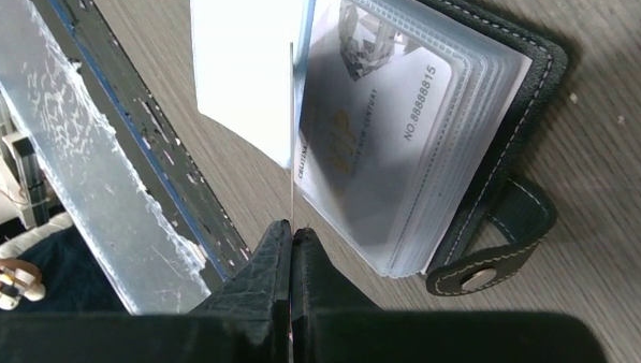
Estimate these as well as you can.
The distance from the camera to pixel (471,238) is 6.3 inches.
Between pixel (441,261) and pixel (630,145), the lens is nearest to pixel (630,145).
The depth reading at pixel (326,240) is 9.1 inches.
